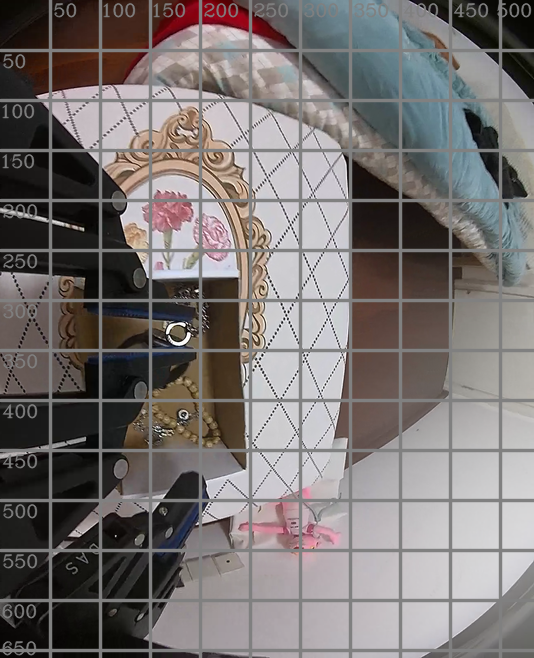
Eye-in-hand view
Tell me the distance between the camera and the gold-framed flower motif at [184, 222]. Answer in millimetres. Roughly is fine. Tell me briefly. Somewhere near 221 mm.
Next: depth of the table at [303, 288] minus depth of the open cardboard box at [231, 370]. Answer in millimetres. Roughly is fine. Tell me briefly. That's about 87 mm.
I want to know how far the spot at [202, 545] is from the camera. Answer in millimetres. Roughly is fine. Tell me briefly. Around 611 mm.
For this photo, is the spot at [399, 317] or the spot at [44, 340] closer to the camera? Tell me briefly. Going with the spot at [44, 340].
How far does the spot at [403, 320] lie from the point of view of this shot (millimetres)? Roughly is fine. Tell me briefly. I'd say 1185 mm.
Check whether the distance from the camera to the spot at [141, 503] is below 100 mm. No.
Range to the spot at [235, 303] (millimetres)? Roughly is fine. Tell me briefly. Depth: 187 mm.
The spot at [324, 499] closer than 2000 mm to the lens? Yes.
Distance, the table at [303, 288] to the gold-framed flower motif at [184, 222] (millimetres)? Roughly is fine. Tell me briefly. Just about 156 mm.
